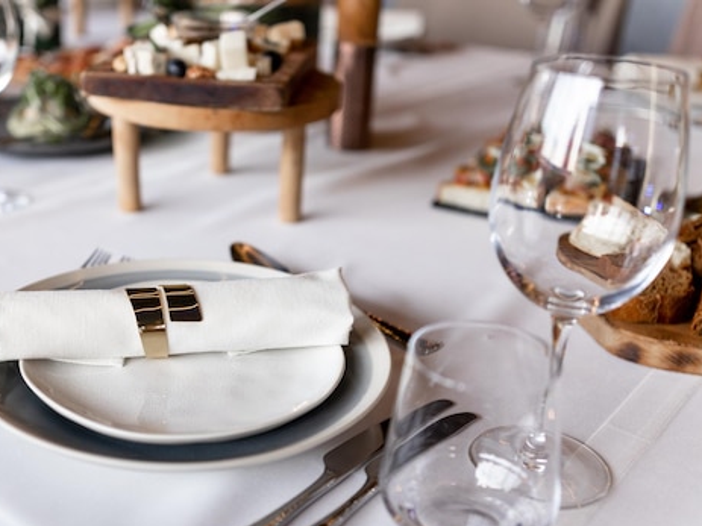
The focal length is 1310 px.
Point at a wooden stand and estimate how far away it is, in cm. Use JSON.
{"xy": [222, 123], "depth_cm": 112.6}
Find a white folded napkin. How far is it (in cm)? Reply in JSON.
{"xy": [214, 331], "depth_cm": 83.2}
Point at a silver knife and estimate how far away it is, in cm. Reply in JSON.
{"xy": [269, 525], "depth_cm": 72.1}
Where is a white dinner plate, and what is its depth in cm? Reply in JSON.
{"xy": [184, 455], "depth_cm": 74.4}
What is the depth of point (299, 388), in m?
0.81
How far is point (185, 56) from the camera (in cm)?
115.0
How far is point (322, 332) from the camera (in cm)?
83.7
